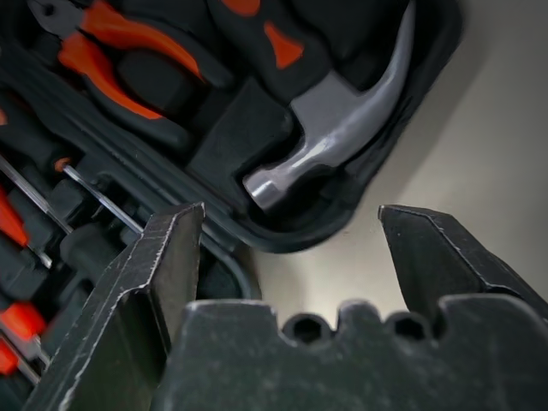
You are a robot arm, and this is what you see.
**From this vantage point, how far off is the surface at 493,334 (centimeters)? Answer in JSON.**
{"estimate_cm": 4.7}

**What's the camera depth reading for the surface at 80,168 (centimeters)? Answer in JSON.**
{"estimate_cm": 17.5}

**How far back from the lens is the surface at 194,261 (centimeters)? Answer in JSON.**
{"estimate_cm": 9.6}

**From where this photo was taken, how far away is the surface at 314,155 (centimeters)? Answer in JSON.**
{"estimate_cm": 14.5}

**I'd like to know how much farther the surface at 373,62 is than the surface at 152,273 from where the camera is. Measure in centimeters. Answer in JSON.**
{"estimate_cm": 9.2}

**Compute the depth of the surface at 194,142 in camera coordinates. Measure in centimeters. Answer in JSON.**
{"estimate_cm": 16.3}

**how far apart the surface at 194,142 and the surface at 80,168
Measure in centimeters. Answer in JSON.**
{"estimate_cm": 6.4}

